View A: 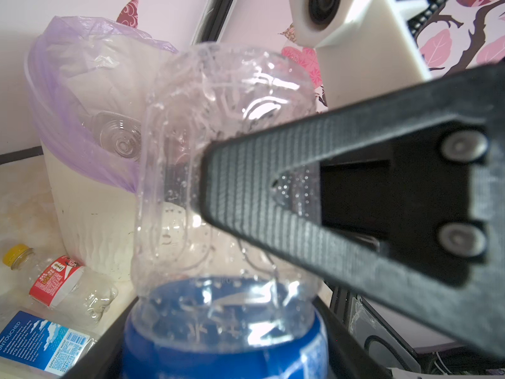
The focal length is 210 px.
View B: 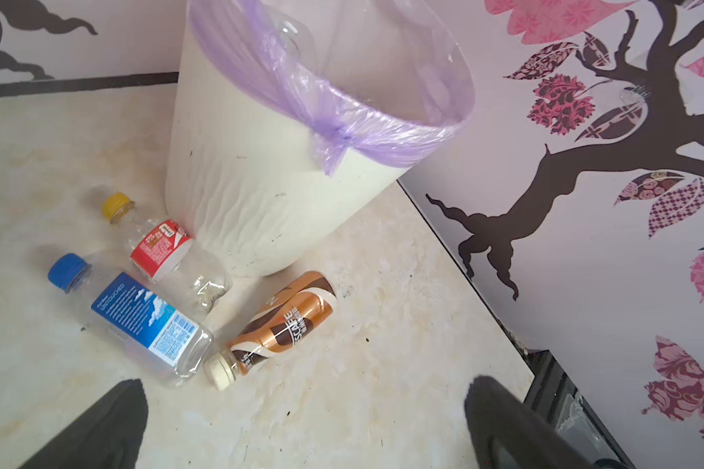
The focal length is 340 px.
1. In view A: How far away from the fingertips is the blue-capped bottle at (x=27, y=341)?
About 30 centimeters from the blue-capped bottle at (x=27, y=341).
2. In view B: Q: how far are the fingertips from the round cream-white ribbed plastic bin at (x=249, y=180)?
Close to 20 centimeters.
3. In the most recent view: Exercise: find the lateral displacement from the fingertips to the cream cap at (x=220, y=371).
About 8 centimeters left.
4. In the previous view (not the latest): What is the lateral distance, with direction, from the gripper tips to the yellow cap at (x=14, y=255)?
29 centimeters left.
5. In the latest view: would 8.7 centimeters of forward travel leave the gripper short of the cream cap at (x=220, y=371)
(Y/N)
Y
